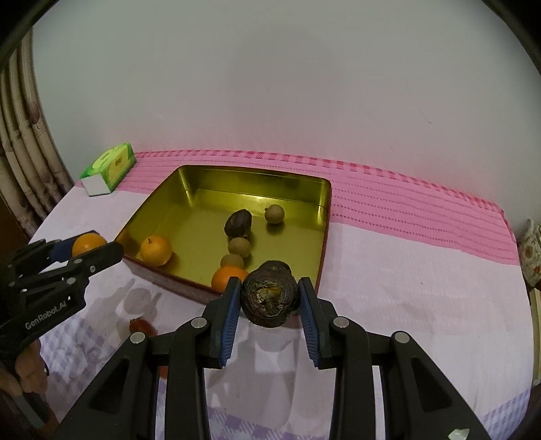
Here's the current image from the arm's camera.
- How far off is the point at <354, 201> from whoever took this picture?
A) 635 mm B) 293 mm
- B
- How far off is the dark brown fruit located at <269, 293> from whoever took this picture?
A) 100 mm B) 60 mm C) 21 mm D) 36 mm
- A
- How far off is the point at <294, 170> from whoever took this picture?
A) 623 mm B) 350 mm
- B
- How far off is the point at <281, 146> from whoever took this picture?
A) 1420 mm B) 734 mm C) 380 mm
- C
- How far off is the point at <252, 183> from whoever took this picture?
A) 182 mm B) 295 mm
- B
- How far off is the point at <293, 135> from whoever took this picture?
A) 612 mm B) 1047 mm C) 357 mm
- C
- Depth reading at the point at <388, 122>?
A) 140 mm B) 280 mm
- B
